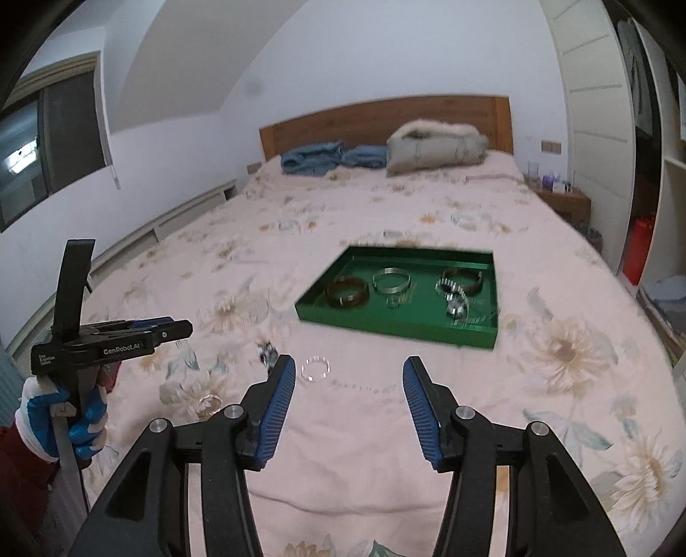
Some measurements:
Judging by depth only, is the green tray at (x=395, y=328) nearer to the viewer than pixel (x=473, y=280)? yep
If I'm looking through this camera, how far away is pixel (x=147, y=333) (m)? 0.170 meters from the camera.
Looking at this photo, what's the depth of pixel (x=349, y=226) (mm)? 749 millimeters, roughly.
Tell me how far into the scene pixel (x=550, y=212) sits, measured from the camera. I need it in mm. Its depth is about 660 millimeters.
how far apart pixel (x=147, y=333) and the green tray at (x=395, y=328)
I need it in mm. 291 millimeters or so.
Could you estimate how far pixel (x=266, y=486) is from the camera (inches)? Roughly 8.1 inches from the viewpoint.
